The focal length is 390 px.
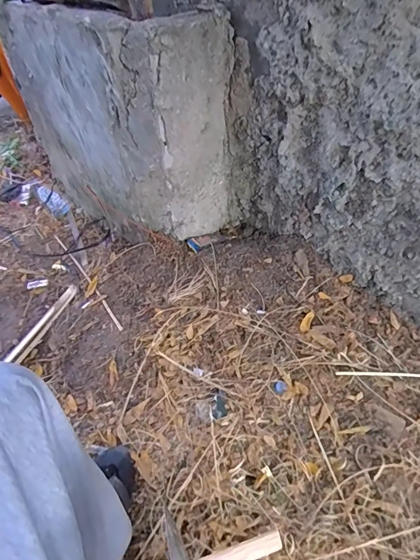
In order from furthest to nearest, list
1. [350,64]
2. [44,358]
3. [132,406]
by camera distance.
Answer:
[44,358] → [132,406] → [350,64]

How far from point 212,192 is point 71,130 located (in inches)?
17.37

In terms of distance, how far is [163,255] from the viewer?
106.0cm

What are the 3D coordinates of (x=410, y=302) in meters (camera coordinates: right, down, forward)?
(0.458, 0.050, 0.887)

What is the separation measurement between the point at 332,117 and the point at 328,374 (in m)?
0.540

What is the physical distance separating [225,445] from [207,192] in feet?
2.064

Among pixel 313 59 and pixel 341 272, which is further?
pixel 341 272

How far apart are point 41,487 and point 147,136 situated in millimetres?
724

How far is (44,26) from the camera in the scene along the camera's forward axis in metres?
0.977

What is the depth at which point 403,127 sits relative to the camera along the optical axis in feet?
2.276

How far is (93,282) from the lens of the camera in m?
1.072

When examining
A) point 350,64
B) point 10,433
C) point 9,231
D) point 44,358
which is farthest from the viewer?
point 9,231

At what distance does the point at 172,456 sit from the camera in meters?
0.777

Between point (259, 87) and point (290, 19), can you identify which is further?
point (259, 87)

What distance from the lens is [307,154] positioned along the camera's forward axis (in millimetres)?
881

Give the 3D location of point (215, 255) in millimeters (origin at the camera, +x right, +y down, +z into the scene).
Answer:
(13, -65, 1034)

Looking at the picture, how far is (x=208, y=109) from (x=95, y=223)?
0.551 metres

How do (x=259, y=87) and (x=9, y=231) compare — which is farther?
(x=9, y=231)

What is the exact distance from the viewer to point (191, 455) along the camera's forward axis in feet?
2.538

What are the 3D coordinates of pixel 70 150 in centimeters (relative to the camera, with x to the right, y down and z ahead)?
(-43.7, -40.4, 119.4)

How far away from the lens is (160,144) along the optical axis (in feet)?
2.909

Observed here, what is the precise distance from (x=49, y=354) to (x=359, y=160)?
84.5cm

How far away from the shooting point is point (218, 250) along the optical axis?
1.047m
